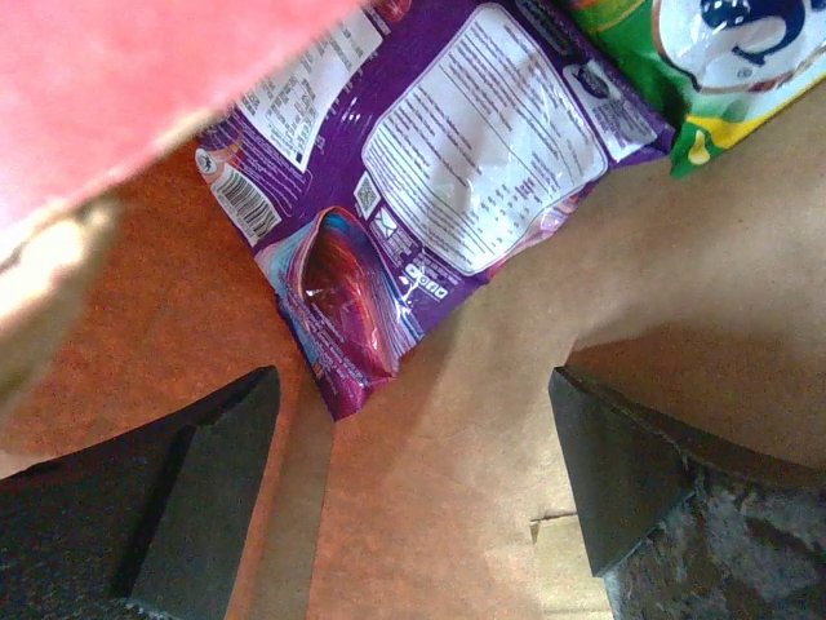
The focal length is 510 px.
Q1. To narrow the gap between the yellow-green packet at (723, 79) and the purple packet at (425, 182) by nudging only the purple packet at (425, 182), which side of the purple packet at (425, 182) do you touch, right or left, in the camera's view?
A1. Left

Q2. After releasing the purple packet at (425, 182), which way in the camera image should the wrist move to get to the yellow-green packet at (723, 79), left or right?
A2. Right

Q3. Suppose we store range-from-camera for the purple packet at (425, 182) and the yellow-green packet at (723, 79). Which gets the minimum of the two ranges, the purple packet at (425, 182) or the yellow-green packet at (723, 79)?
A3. The yellow-green packet

